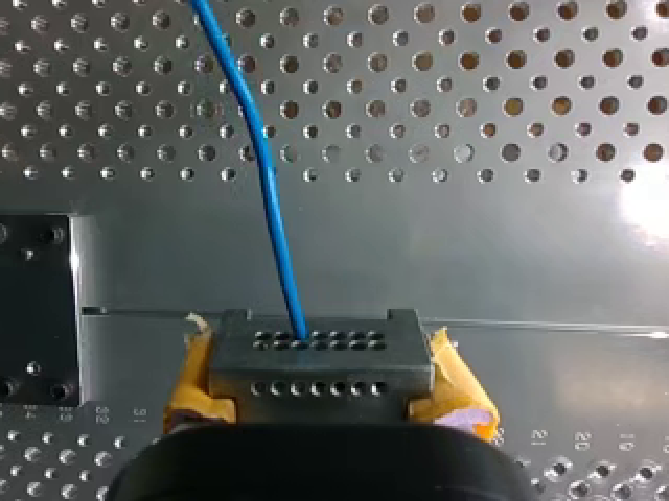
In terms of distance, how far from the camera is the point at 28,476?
1.090 ft

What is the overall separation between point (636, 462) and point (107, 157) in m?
0.292

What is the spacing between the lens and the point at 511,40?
28.1 centimetres

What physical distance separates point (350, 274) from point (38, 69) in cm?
18.0

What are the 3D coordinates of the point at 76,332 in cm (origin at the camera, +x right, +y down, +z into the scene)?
(-13.1, 4.2, 31.4)

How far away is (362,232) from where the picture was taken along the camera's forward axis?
299 millimetres

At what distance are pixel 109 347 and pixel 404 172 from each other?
0.567 ft

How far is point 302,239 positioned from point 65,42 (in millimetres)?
146

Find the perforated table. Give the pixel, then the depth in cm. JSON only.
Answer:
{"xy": [540, 241], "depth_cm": 29.2}

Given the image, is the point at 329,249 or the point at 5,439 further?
the point at 5,439

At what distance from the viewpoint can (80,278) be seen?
31.4cm

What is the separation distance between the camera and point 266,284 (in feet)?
1.005

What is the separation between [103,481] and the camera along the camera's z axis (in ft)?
1.078

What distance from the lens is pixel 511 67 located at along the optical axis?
0.285 meters

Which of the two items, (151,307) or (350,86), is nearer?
(350,86)

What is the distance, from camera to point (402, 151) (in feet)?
0.957

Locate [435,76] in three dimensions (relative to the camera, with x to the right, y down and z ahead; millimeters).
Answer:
(45, -78, 286)
